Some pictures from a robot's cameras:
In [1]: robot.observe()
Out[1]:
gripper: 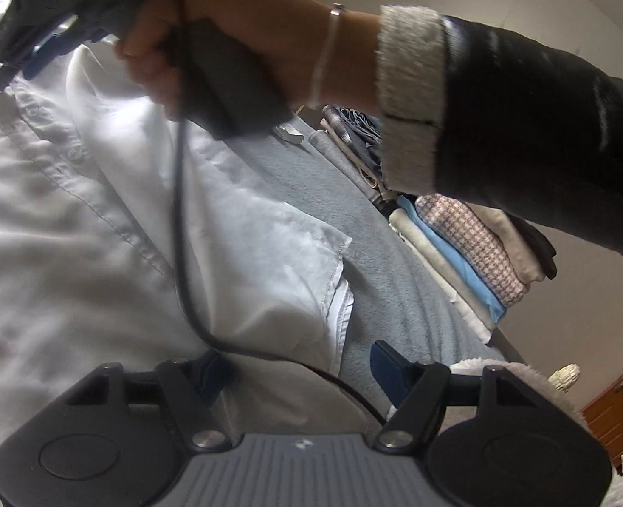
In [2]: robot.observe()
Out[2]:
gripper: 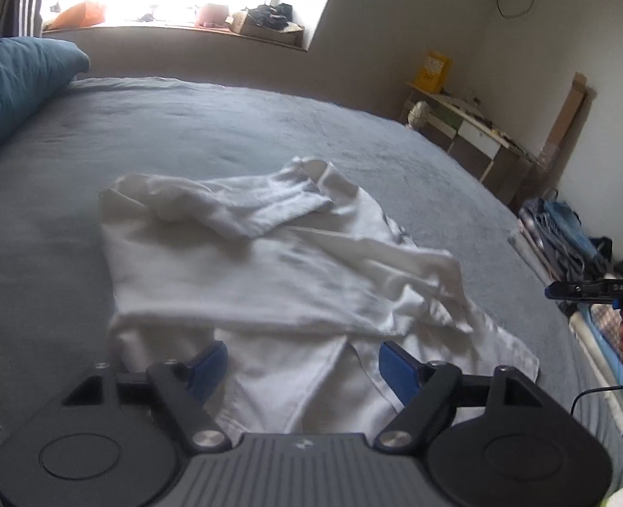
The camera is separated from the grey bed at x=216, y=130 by fifty-eight centimetres.
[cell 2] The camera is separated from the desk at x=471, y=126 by one hundred forty-nine centimetres.
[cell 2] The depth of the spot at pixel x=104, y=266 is twenty-seven centimetres.
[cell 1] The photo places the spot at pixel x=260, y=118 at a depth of fourteen centimetres.
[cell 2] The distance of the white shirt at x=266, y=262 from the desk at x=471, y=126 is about one hundred sixty-four centimetres.
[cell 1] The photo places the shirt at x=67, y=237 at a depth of twelve centimetres.
